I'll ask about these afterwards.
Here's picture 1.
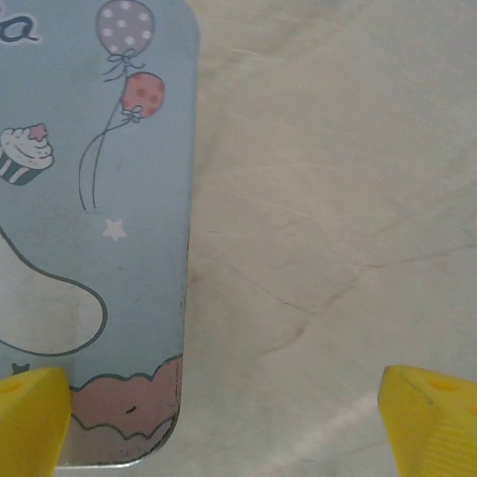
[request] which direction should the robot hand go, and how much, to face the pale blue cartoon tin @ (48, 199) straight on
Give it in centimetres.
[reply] 4.4 left and 3.8 up
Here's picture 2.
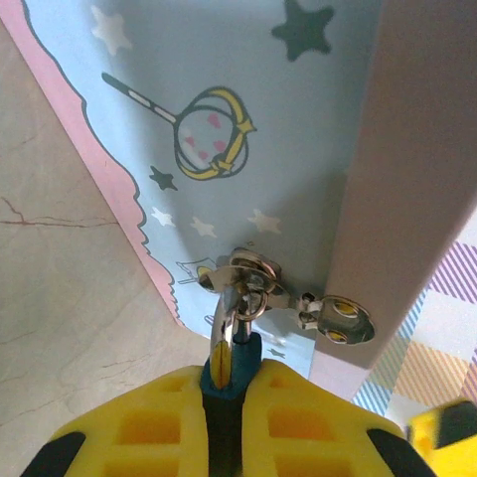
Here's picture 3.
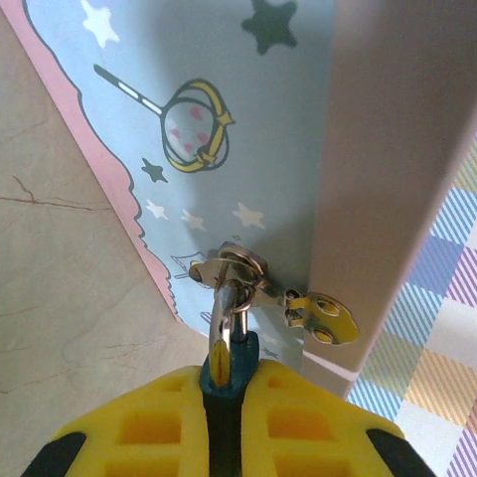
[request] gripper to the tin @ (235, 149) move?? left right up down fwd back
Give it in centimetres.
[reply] 0.2 right, 5.8 up and 0.6 back
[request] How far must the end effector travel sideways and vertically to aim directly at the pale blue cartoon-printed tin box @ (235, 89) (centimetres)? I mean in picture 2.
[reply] 0.1 right and 6.7 up
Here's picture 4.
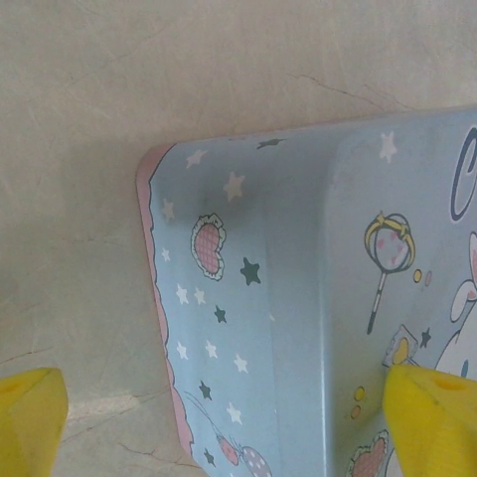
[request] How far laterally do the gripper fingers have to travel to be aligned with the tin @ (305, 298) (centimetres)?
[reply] 1.5 right
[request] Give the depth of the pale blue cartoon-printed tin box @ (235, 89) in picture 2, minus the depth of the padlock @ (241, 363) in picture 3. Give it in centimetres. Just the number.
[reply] -3.0
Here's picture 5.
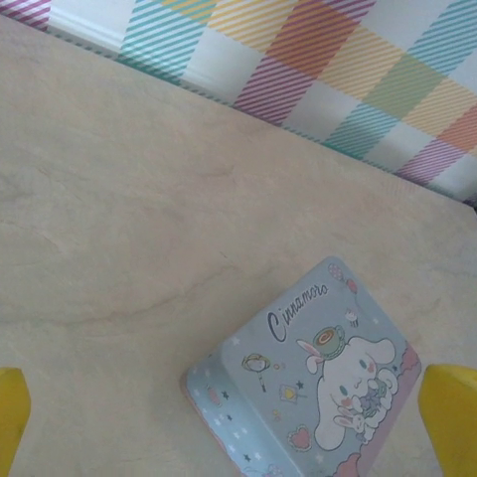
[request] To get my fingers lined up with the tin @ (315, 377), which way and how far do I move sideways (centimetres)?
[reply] 6.9 right
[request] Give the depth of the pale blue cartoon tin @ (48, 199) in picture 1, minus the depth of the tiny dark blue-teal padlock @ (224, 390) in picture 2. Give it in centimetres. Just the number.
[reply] 2.2
